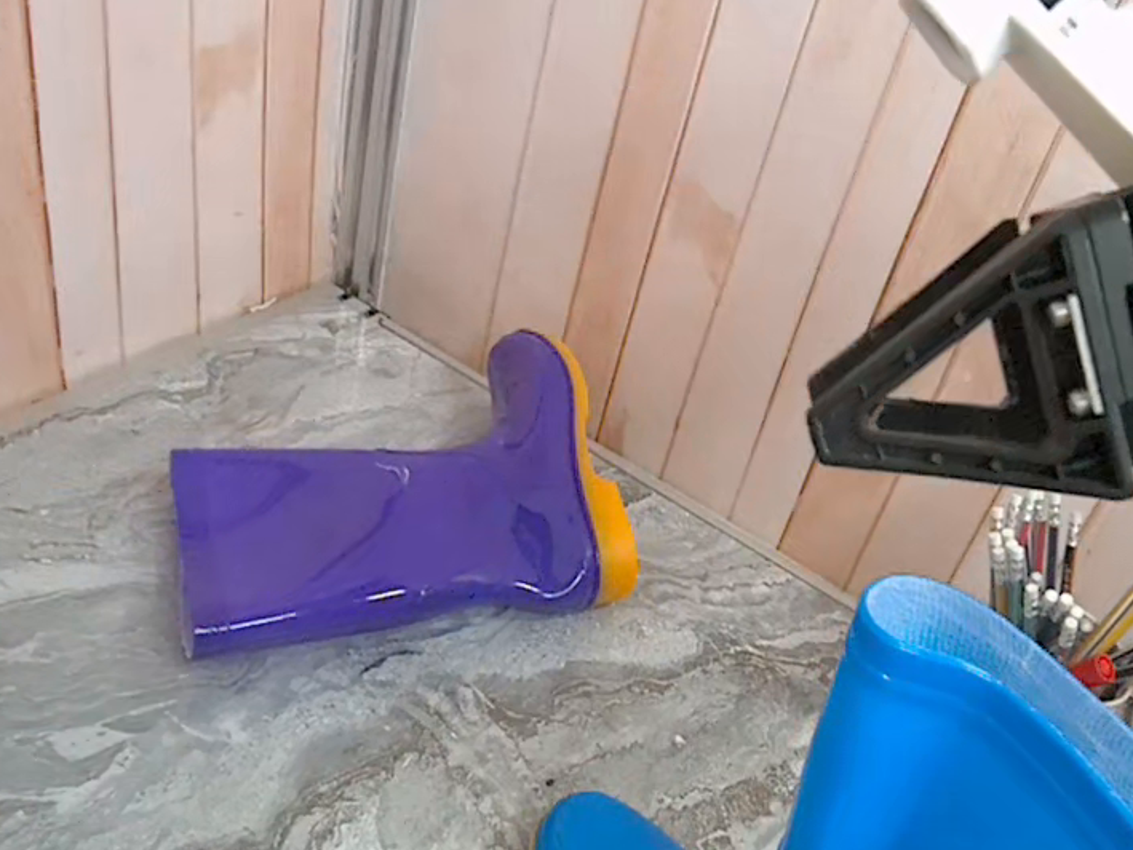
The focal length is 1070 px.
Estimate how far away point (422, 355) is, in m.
0.89
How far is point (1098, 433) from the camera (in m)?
0.27
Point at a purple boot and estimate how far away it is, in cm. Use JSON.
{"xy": [328, 539], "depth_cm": 63.6}
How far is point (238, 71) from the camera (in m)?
0.77
